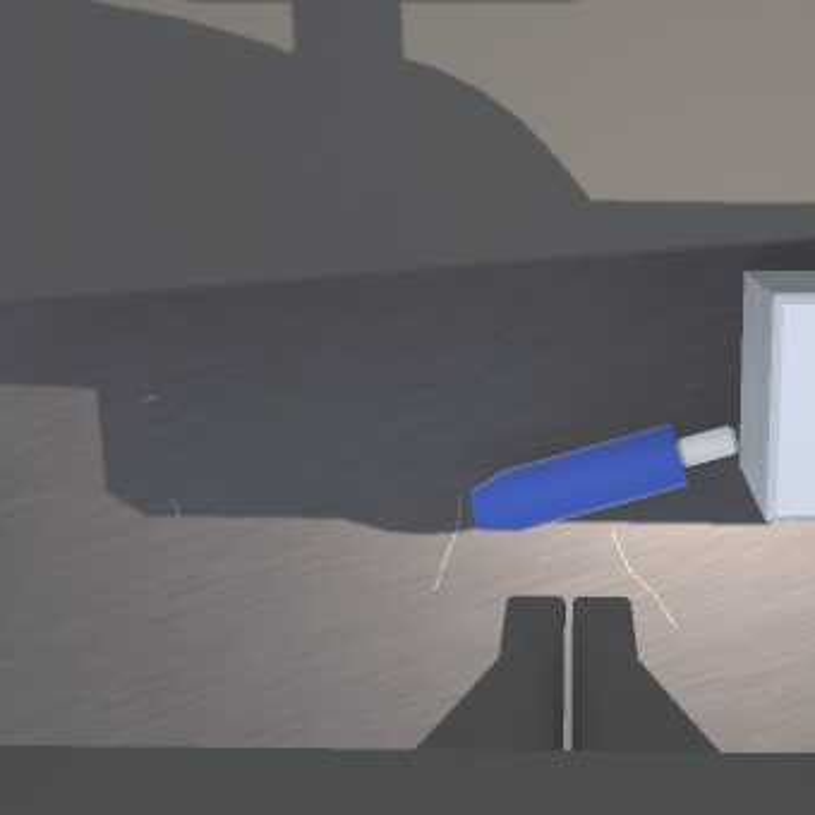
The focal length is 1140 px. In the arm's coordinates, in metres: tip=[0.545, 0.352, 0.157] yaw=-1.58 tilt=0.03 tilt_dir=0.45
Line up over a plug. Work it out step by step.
Plug: at (593, 478)
Where the gripper would land: (573, 493)
Error right in the image ≈ 0.004 m
Error up in the image ≈ 0.003 m
Image right, in the arm's axes = (cos(yaw), sin(yaw)) = (cos(-1.58), sin(-1.58)) = (-0.009, -1.000)
Image up, in the arm's axes = (-sin(yaw), cos(yaw)) = (1.000, -0.009)
Move = error right × image right + error up × image up = 0.004 × (-0.009, -1.000) + 0.003 × (1.000, -0.009) = (0.003, -0.004) m
Target = tip + move = (0.545, 0.352) + (0.003, -0.004) = (0.548, 0.348) m
Distance to move = √(0.003² + (-0.004)²) = 0.005 m
Lined up before the move (within 0.02 m)? 0.005 < 0.02, so yes
